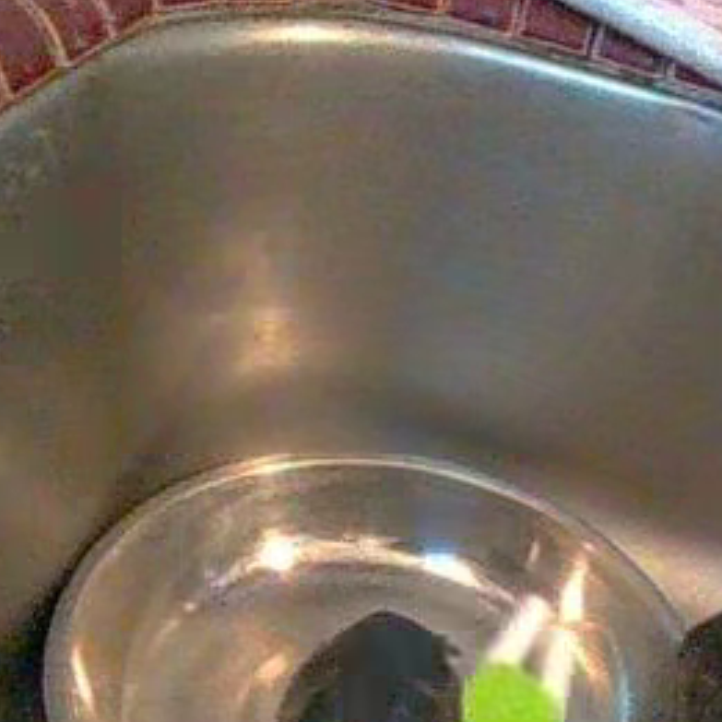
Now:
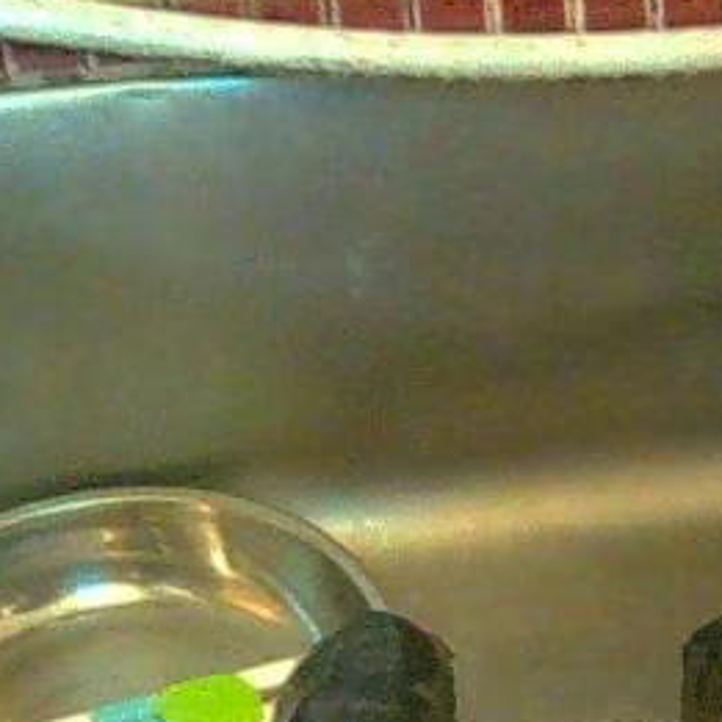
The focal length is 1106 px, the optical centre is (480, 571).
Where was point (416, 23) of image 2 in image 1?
out of view
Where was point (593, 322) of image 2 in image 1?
out of view
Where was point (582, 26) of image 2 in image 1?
out of view
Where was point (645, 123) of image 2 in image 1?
out of view
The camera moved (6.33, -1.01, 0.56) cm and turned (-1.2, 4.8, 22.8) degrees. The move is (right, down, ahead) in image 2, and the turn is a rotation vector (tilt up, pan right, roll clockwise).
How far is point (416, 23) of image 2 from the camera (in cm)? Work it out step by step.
In image 1: out of view, so can't triangulate
Estimated depth ≈ 26.3 cm
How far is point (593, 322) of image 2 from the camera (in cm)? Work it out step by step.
In image 1: out of view, so can't triangulate
Estimated depth ≈ 30.3 cm
